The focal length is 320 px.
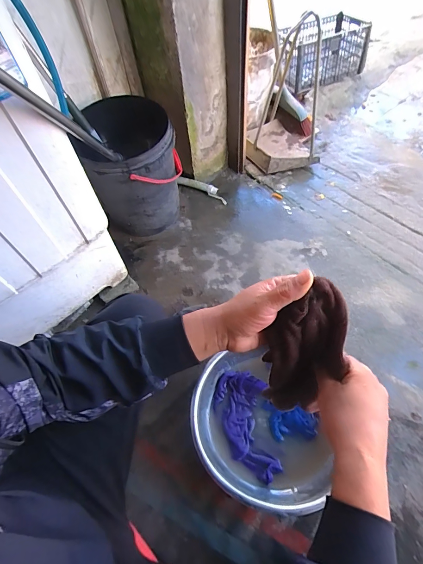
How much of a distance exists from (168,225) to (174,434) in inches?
29.61

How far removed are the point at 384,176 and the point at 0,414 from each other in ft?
5.369

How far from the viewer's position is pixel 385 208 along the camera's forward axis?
135.8 centimetres

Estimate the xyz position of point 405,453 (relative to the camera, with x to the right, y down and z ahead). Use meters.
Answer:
(0.512, 0.453, 0.842)

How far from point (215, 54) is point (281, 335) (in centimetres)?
98.4

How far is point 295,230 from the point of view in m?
1.260

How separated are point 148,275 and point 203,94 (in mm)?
653

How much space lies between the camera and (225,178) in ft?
4.790

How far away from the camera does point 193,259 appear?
3.945 ft

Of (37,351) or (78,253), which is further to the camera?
(78,253)

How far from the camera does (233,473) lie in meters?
0.768

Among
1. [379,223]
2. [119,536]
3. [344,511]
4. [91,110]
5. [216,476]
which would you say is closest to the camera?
[344,511]

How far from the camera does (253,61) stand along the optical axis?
4.323 ft

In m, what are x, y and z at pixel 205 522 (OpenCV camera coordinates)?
(-0.014, 0.586, 0.776)

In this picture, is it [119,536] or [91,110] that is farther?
[91,110]

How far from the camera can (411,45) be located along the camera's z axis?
202.8 cm

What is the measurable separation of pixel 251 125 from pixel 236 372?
1240 millimetres

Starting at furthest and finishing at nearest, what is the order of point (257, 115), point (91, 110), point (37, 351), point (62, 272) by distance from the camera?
1. point (257, 115)
2. point (91, 110)
3. point (62, 272)
4. point (37, 351)

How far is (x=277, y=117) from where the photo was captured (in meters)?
1.568

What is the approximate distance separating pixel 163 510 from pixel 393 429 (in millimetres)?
645

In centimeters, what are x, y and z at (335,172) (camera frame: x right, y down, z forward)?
(59.2, -52.3, 152.1)

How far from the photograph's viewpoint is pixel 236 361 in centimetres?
94.1

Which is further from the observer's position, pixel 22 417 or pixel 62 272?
pixel 62 272
